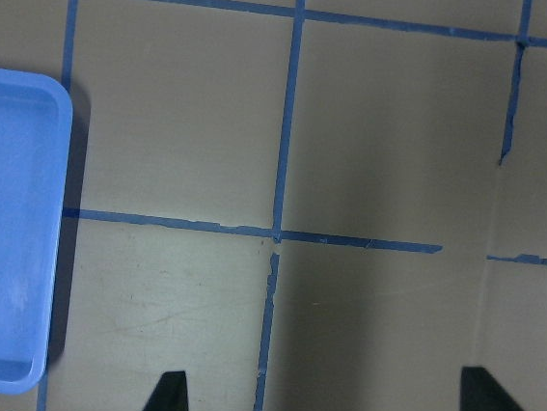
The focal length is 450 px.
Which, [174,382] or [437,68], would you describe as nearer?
[174,382]

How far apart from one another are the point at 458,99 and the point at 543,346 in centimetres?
29.6

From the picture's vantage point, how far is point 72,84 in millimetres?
484

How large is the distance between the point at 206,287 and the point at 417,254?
0.236 meters

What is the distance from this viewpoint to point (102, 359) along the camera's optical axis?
49.8 cm

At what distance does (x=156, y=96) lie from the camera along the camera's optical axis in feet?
1.589

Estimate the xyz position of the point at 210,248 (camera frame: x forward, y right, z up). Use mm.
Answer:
(492, -69, -47)

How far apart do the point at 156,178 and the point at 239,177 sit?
0.294 ft

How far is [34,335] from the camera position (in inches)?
19.46

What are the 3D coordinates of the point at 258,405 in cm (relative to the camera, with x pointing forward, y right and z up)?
(49.9, -1.7, -22.6)

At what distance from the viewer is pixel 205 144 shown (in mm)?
486

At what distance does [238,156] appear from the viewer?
19.16 inches

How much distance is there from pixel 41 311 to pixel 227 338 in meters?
0.204

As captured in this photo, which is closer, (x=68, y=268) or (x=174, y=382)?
(x=174, y=382)

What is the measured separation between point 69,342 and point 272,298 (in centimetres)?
23.0

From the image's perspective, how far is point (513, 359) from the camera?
19.49 inches

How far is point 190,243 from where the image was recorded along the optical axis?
0.492m

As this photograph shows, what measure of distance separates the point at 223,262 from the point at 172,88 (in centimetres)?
19.6

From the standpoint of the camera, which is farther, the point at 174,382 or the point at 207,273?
the point at 207,273

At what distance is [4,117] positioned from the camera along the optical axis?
48.5 centimetres

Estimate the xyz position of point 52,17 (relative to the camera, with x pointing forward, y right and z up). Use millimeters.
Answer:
(481, -233, 198)
